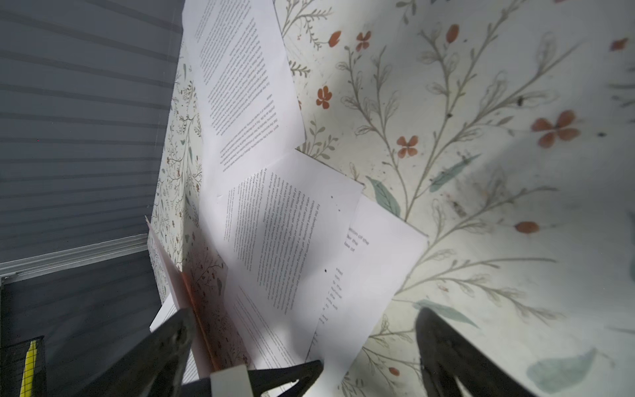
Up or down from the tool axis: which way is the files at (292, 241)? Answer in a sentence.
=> For pointing at the files at (292, 241), the required vertical shift in the gripper frame is down.
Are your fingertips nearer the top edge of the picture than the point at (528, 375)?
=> Yes.
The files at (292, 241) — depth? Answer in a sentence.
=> The files at (292, 241) lie at roughly 0.233 m from the camera.
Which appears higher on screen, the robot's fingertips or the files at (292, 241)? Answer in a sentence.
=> The files at (292, 241) is higher in the photo.
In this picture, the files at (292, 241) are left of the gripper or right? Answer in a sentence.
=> With respect to the fingers, the files at (292, 241) are located on the left.
